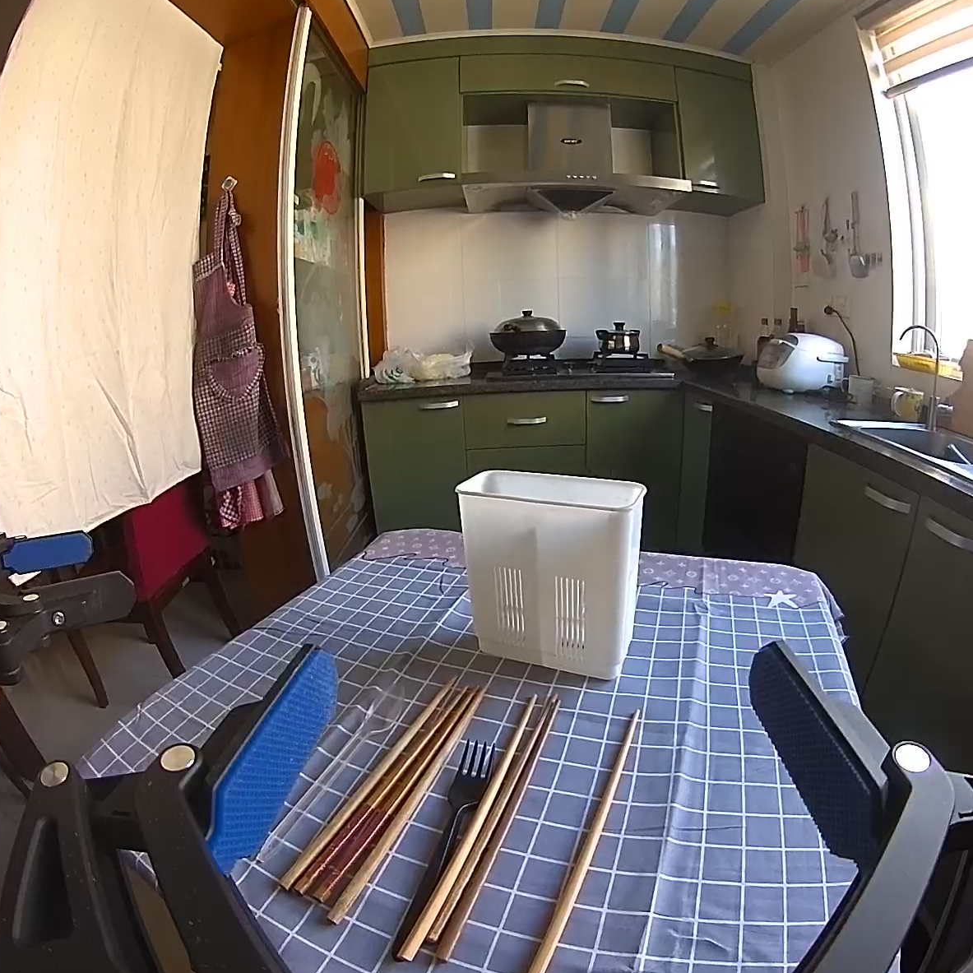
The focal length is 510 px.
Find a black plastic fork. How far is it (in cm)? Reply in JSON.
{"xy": [450, 834], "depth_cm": 25.6}
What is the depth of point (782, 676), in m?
0.092
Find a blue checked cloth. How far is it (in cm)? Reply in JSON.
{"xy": [721, 791], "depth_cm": 28.1}
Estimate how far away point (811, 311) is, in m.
1.698
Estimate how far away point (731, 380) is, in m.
1.821
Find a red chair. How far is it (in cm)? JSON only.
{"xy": [155, 545], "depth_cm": 110.1}
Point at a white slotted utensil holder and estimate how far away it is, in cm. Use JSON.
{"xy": [550, 573], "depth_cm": 38.2}
